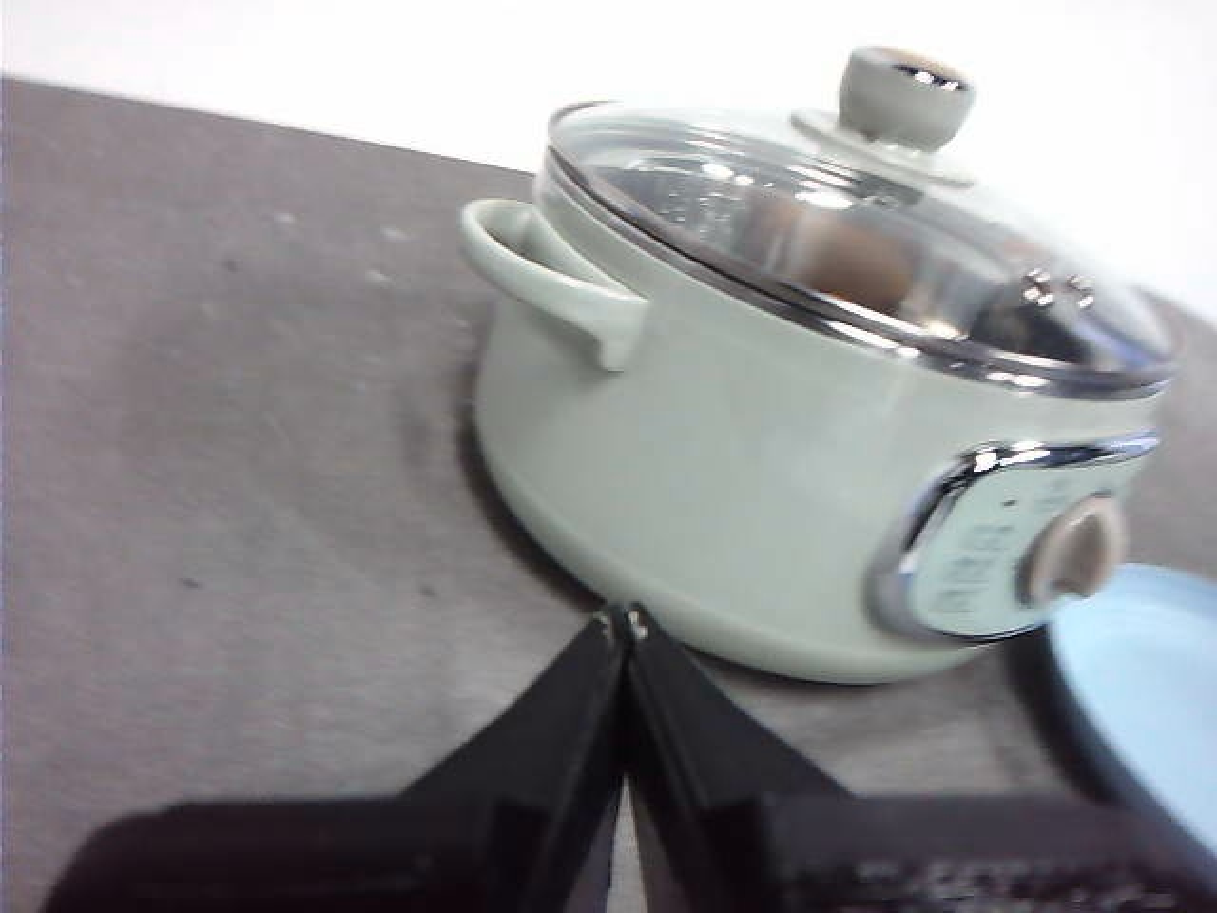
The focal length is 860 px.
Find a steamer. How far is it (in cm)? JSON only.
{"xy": [761, 478], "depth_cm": 24.8}
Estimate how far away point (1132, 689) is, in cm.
35.2
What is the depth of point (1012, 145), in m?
0.92
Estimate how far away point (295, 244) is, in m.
0.51
